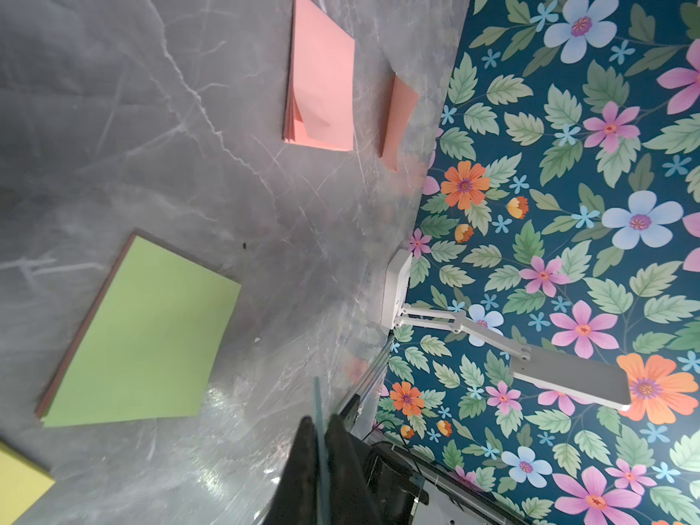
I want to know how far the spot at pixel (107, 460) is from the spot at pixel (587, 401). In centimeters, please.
76.2 centimeters

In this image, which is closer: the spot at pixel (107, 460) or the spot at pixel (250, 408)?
the spot at pixel (107, 460)

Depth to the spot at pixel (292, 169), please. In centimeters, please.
20.6 centimeters

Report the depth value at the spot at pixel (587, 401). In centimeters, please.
60.4 centimeters

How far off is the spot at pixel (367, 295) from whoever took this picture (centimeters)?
44.7 centimeters

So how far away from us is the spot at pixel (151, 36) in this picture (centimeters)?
10.7 centimeters

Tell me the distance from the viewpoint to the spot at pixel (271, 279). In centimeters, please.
21.9 centimeters

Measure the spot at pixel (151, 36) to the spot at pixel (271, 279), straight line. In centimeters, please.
14.7 centimeters

